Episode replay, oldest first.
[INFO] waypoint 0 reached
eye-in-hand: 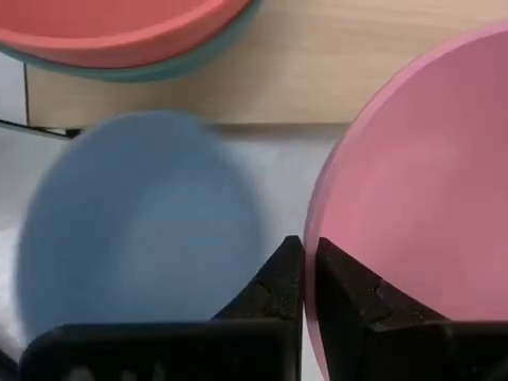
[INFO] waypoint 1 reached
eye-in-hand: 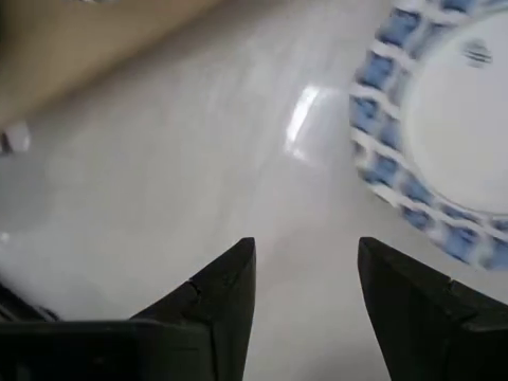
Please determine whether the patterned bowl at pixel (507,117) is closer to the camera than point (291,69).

yes

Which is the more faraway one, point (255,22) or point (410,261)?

point (255,22)

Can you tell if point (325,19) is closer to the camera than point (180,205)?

yes

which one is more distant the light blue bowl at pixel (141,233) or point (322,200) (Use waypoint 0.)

light blue bowl at pixel (141,233)

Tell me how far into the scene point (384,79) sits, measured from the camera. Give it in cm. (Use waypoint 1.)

22.1

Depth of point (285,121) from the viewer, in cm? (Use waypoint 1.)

26.2

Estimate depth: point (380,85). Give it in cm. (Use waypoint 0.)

20.4

